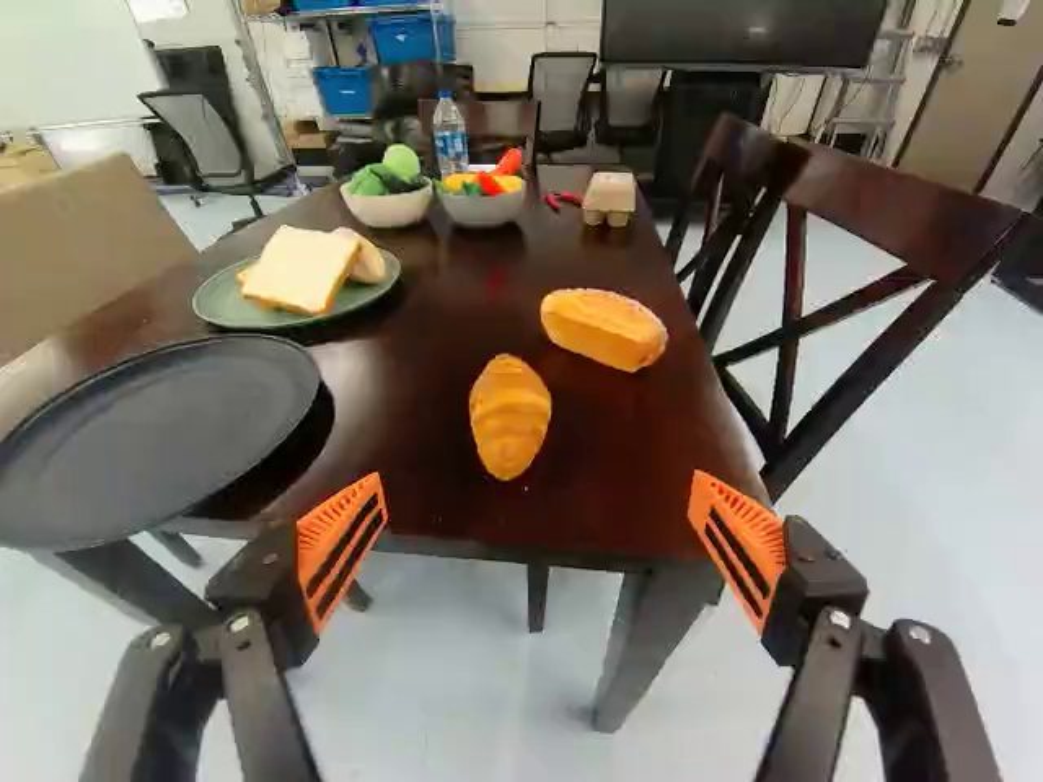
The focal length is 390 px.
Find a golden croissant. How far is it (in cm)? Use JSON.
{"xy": [510, 416], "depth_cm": 29.4}
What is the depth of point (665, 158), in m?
2.98
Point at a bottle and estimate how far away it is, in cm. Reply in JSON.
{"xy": [450, 136], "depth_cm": 71.9}
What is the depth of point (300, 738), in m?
0.08
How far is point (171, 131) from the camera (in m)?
2.17
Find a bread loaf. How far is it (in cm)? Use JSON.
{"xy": [605, 328], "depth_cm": 37.3}
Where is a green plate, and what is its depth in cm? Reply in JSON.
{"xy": [227, 298], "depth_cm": 50.3}
